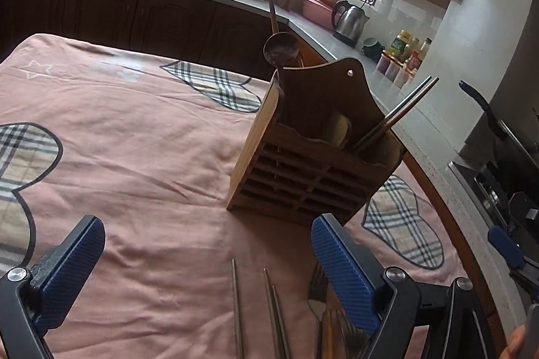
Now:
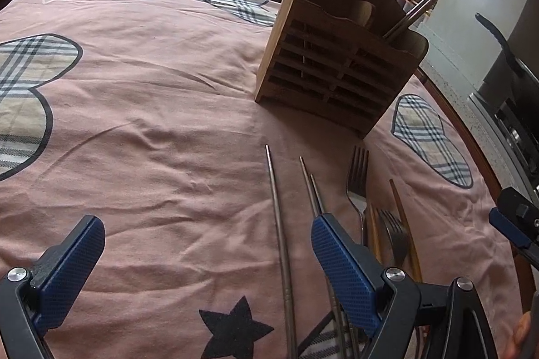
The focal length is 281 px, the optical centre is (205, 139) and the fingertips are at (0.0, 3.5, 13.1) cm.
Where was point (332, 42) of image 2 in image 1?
[304, 162]
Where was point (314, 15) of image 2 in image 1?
[287, 138]
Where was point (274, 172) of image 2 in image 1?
[237, 286]
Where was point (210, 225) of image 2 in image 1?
[176, 338]
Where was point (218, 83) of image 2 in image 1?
[191, 192]
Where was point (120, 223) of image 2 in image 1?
[98, 336]
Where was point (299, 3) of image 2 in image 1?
[273, 129]
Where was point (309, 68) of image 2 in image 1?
[279, 183]
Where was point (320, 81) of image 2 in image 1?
[290, 194]
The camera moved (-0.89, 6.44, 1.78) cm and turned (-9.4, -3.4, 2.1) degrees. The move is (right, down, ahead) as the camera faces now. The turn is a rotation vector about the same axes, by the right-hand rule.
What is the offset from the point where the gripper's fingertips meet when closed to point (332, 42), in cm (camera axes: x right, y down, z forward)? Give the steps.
In image 1: (304, 162)
Lens distortion: too large to triangulate
Depth by eye ≈ 22.2 cm
Right of the camera ≈ 11.3 cm
Down from the camera ≈ -8.7 cm
From the fingertips = (right, down, depth) - fingertips = (11.3, -8.7, 22.2) - (0.0, 3.5, 13.1) = (11.3, -12.2, 9.1) cm
Would the fingertips close on that exact spot? no
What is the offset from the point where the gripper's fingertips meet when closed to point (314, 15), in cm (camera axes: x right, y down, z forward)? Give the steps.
In image 1: (287, 138)
Lens distortion: too large to triangulate
Depth by eye ≈ 20.9 cm
Right of the camera ≈ 9.3 cm
Down from the camera ≈ -10.6 cm
From the fingertips = (right, down, depth) - fingertips = (9.3, -10.6, 20.9) - (0.0, 3.5, 13.1) = (9.3, -14.1, 7.8) cm
Would the fingertips close on that exact spot? no
